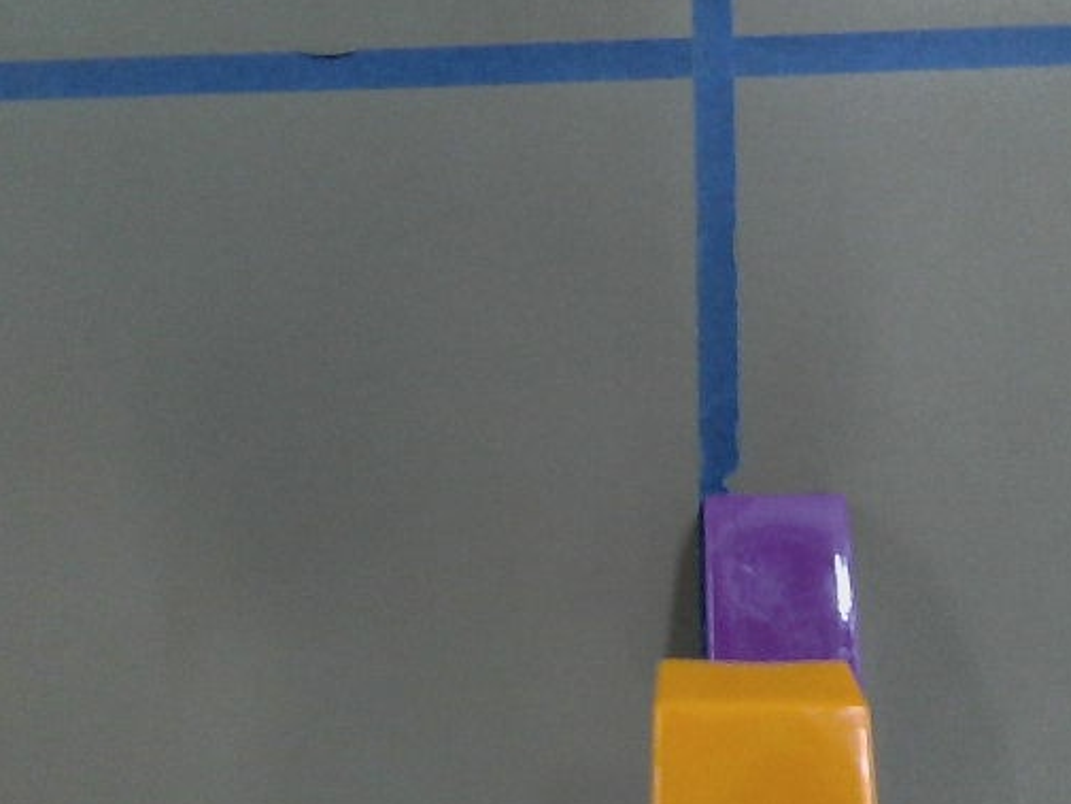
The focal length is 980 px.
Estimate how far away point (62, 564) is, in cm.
23.9
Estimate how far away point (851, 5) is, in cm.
23.8
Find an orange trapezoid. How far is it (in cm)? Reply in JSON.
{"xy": [759, 792], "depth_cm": 13.8}
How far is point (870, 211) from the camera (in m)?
0.23
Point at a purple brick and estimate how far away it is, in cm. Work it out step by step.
Location: (778, 575)
Edge pixels: (702, 583), (855, 583)
Size in pixels = 855 - 702 = 153 px
Actual size ~ 3.2 cm
Distance = focal length * actual size / size in pixels = 980 * 3.2 / 153 = 20.5 cm
